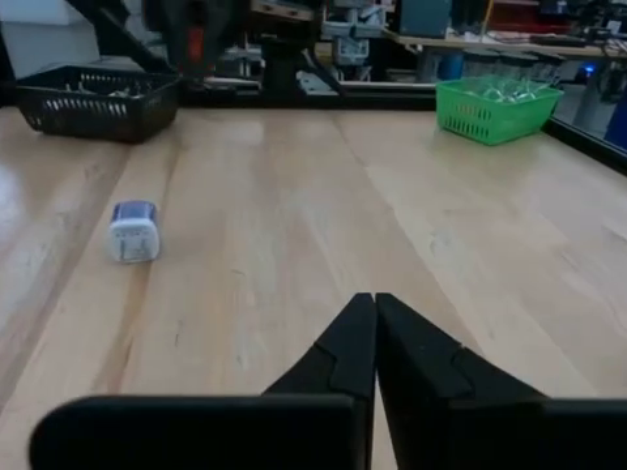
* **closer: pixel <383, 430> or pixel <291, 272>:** pixel <383, 430>
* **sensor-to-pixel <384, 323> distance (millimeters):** 86
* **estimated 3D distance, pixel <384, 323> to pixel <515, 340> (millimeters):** 192
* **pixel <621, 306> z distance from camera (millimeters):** 272
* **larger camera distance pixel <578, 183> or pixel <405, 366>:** pixel <578, 183>
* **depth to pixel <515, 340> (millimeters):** 242
